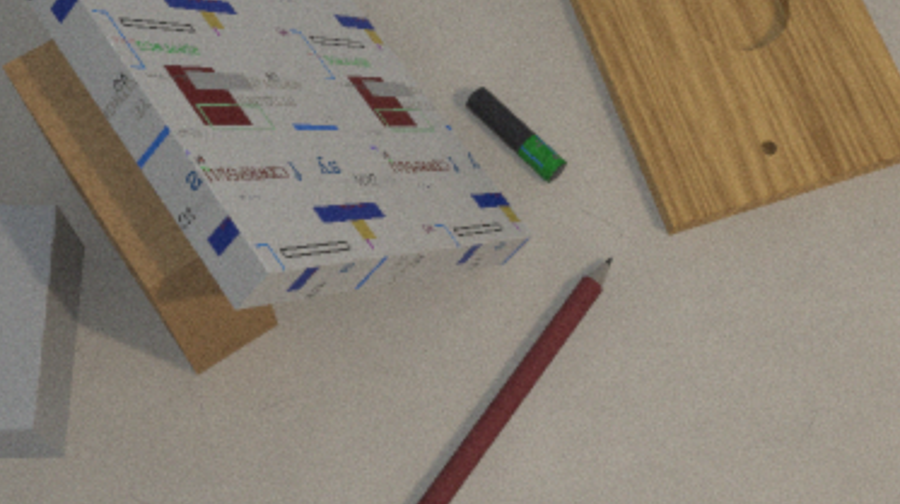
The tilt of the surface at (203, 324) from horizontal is 90°.
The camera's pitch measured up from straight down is 21°.
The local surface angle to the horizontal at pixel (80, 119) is 0°.
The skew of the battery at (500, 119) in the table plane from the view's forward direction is 45°.
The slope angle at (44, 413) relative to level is 89°.
